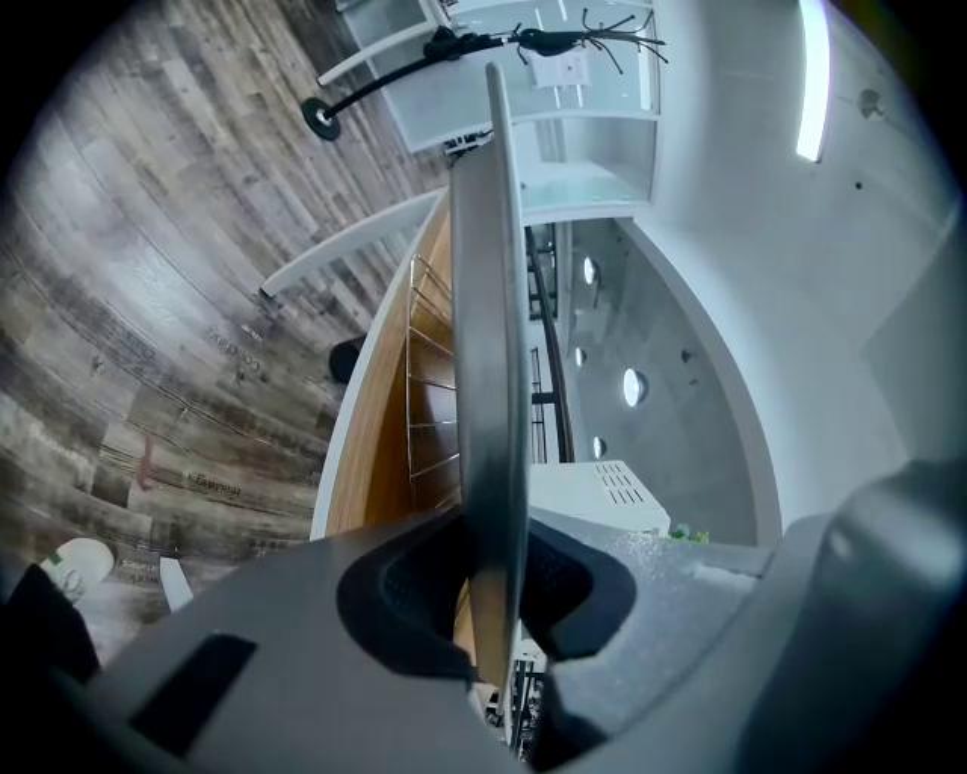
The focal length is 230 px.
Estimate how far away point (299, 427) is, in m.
0.758
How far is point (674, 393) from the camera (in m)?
2.918
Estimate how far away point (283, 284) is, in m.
0.581
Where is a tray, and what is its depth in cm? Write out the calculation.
Location: (488, 301)
Endpoints: (456, 388), (529, 387)
Apparent size = √((529 - 456)² + (388 - 387)²) = 73 px
Physical size ≈ 2.2 cm
Distance from the camera = focal length · physical size / apparent size = 230 · 2.2 / 73 = 6.9 cm
